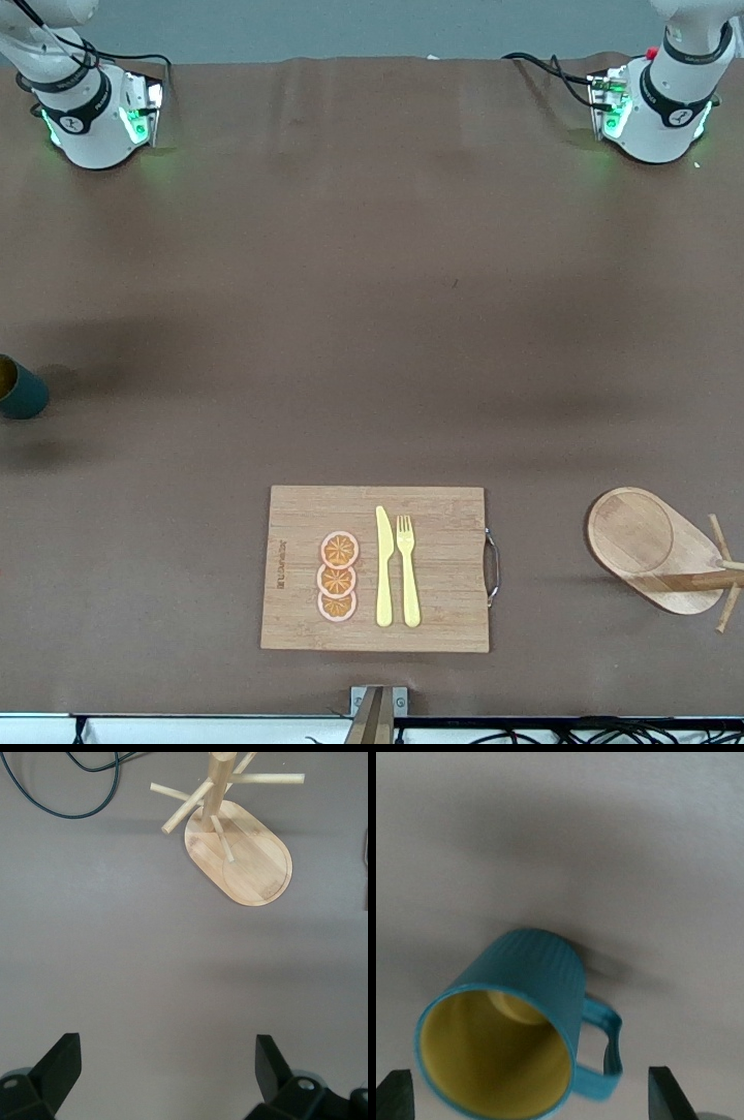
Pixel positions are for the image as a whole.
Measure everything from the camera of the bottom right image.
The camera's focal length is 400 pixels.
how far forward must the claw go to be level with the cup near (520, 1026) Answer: around 4.9 inches
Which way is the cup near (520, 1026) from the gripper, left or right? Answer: left
